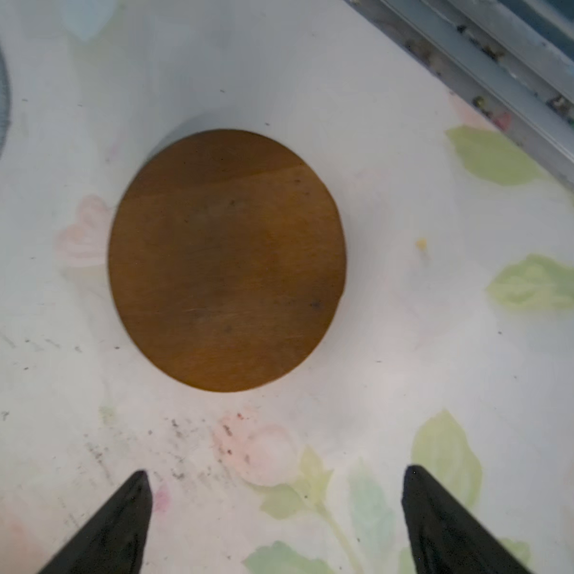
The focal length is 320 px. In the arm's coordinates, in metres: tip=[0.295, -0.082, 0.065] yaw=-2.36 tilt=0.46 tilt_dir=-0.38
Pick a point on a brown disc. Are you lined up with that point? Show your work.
Brown disc: pixel (229, 246)
Going straight down, the gripper lands at: (296, 404)
Error right in the image: about -0.031 m
Error up in the image: about 0.070 m
Image right, in the arm's axes = (cos(yaw), sin(yaw)) = (cos(-2.36), sin(-2.36)) = (-0.710, -0.704)
Image up, in the arm's axes = (-sin(yaw), cos(yaw)) = (0.704, -0.710)
Move = error right * image right + error up * image up = -0.031 * (-0.710, -0.704) + 0.070 * (0.704, -0.710) = (0.071, -0.028) m
Goal = tip + move = (0.295, -0.082) + (0.071, -0.028) = (0.366, -0.110) m
Length of the move = sqrt(0.071^2 + (-0.028)^2) = 0.076 m
Lined up (within 0.02 m)? 0.076 >= 0.02, so no
